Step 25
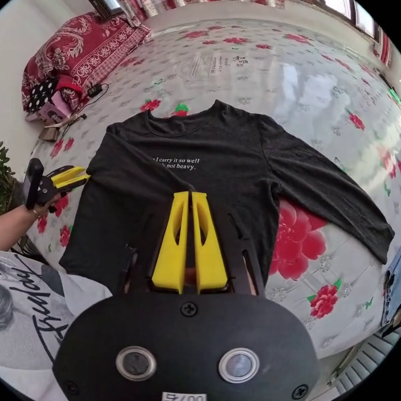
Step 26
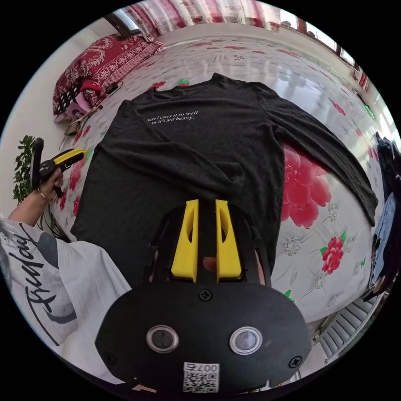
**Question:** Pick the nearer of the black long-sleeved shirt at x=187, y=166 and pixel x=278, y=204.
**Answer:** Pixel x=278, y=204.

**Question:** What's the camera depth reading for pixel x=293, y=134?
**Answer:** Around 7.3 inches.

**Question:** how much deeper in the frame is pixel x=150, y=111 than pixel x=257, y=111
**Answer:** Around 3.0 inches.

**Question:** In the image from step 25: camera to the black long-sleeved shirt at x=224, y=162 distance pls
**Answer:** Around 13.8 inches.

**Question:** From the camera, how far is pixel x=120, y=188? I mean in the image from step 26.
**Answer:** Around 10.2 inches.

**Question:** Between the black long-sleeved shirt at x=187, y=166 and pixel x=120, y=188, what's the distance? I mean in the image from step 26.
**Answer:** Around 7.5 inches.

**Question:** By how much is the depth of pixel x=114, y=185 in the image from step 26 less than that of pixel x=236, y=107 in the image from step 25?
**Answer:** 4.8 inches.

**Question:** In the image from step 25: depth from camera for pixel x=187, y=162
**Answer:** Around 14.5 inches.

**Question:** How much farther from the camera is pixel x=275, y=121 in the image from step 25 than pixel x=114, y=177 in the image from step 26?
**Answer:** 2.8 inches.

